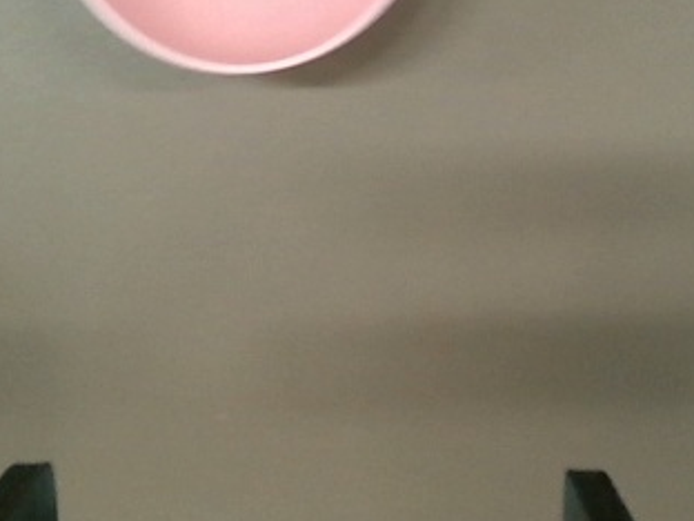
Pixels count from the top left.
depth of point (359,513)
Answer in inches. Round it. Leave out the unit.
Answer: 16
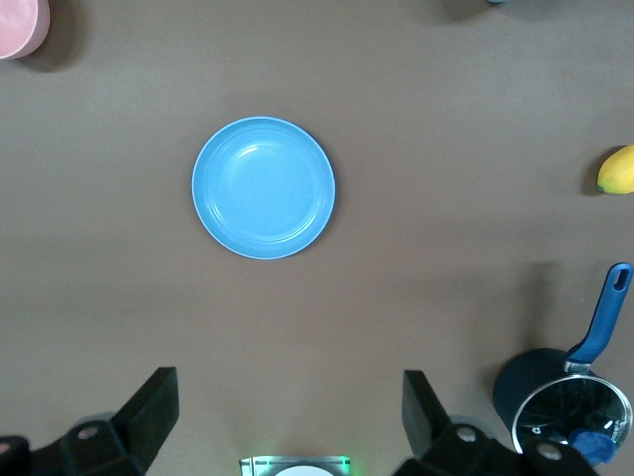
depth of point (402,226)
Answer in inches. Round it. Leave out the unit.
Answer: 23
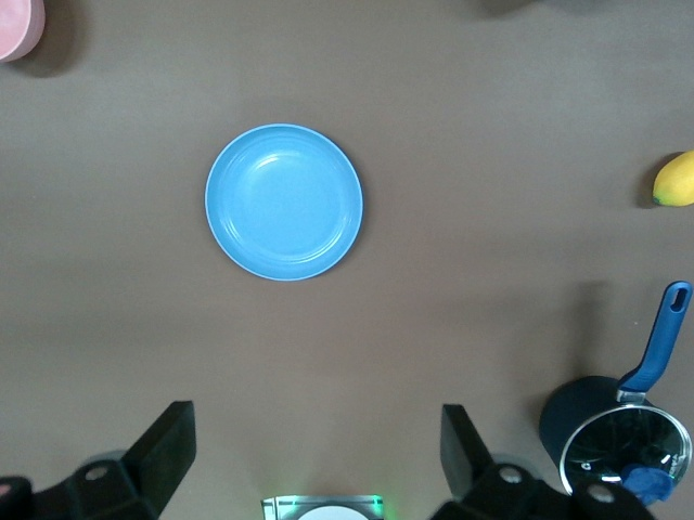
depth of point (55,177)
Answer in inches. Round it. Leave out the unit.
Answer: 22
